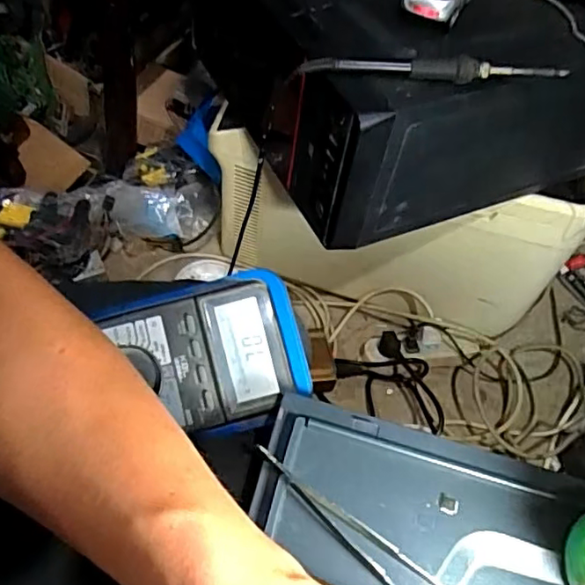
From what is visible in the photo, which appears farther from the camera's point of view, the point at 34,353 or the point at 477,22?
the point at 477,22

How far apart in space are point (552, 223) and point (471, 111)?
26.2 centimetres

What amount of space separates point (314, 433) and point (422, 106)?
0.291 m

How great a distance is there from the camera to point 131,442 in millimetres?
228

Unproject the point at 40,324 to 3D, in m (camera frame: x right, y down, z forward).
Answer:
(-0.107, 0.013, 0.239)

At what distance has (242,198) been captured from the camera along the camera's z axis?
82.1cm

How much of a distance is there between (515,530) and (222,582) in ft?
0.546

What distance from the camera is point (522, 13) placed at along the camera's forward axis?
1.870 feet

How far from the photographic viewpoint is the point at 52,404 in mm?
228

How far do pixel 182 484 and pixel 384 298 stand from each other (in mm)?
692

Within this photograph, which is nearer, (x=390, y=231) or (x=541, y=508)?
(x=541, y=508)

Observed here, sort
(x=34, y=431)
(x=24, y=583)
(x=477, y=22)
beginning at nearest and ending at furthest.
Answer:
(x=34, y=431) < (x=24, y=583) < (x=477, y=22)

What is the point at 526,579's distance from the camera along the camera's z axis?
289 mm

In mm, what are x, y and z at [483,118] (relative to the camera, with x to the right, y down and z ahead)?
(170, -156, 510)

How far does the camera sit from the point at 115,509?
215 mm

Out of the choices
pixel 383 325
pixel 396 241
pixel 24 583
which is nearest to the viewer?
pixel 24 583

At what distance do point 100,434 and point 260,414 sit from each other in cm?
14.0

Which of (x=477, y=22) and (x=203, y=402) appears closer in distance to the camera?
(x=203, y=402)

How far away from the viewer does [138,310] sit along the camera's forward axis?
0.352 metres

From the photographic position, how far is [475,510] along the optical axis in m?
0.301

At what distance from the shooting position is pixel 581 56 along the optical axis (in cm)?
53.5

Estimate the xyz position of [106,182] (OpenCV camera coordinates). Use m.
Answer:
(-0.327, -0.193, 0.980)

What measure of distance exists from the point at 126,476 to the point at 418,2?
472 mm
